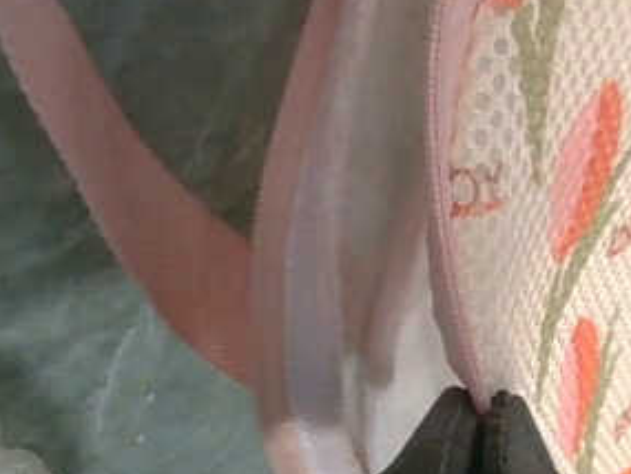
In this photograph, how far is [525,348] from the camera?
158mm

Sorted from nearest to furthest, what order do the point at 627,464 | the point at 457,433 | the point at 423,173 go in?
the point at 457,433 < the point at 423,173 < the point at 627,464

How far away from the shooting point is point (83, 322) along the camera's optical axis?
16.5 cm

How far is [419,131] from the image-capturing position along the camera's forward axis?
0.14m

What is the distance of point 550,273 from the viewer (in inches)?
6.28

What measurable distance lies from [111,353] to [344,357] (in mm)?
46

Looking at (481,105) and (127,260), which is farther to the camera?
(127,260)

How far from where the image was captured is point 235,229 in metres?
0.17

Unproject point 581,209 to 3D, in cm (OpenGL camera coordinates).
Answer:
(4.6, 0.5, -16.2)

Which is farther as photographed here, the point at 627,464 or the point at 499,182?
the point at 627,464

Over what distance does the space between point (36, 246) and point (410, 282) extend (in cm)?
5.6

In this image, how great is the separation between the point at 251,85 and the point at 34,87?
0.03 metres

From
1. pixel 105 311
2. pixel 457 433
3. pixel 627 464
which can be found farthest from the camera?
pixel 627 464

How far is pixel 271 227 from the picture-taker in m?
0.14

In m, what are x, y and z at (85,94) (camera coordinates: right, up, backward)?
(-0.031, 0.020, -0.145)

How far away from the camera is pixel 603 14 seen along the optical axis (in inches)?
5.76

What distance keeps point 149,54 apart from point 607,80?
71 millimetres

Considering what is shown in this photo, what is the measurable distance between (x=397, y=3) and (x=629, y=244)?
82 mm

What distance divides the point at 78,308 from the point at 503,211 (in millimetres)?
70

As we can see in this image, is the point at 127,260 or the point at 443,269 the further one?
the point at 127,260

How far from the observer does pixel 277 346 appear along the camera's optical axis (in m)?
0.14

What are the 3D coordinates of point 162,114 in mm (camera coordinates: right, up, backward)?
(-22, 18, -154)

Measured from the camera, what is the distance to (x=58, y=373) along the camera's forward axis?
168 mm
